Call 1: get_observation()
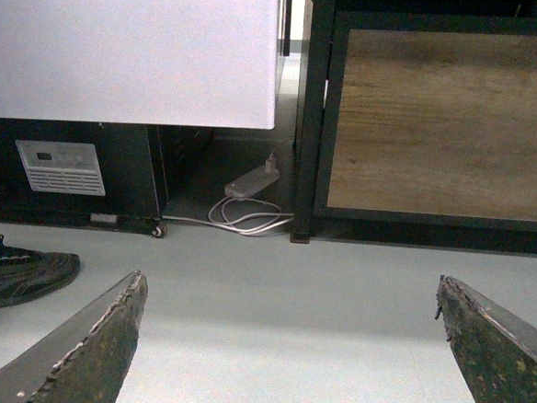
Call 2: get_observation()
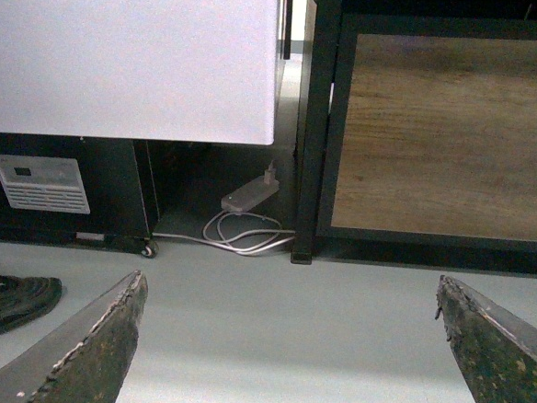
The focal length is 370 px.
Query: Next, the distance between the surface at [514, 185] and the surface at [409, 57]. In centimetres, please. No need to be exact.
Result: 37 centimetres.
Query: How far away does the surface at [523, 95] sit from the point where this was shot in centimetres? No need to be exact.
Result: 68 centimetres.
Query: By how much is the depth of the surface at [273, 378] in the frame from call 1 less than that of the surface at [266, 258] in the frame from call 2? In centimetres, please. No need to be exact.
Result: 26 centimetres.
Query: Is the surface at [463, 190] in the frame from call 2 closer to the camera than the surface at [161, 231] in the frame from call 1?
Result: Yes.
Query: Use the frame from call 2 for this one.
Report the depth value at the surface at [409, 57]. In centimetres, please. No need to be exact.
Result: 67 centimetres.
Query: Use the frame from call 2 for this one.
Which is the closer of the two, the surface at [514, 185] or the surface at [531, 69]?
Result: The surface at [531, 69].
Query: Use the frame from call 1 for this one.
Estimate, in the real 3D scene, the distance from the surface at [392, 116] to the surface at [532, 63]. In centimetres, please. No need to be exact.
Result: 28 centimetres.
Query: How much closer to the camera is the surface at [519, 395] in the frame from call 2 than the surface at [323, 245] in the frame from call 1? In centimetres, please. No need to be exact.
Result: 92 centimetres.
